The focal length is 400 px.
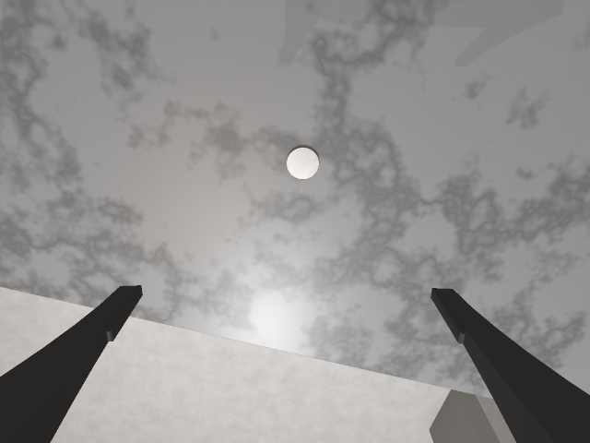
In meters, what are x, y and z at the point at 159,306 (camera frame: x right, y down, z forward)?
(-0.123, 0.077, 0.364)

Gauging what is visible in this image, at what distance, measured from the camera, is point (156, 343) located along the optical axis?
148.5 centimetres

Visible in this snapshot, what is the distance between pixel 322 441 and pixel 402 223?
1611 mm

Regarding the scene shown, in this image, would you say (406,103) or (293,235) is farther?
(293,235)

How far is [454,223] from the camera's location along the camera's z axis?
1.084 feet

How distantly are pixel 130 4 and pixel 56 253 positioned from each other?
210 millimetres

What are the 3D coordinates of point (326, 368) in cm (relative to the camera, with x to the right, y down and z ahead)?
(12.0, 55.4, 151.9)

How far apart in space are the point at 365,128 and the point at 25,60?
250 mm

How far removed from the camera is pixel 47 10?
0.275m

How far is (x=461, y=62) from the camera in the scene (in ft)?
0.932

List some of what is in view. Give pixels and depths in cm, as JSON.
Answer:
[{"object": "coin", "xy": [302, 162], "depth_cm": 31.1}]

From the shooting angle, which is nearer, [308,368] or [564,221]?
[564,221]

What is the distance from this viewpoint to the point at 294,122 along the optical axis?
0.988 ft

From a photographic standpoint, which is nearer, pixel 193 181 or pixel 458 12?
pixel 458 12

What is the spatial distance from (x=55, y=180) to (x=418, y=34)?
0.968 feet

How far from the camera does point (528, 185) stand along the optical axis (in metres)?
0.317

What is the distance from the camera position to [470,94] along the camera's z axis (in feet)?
0.958

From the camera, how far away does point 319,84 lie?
0.291 m
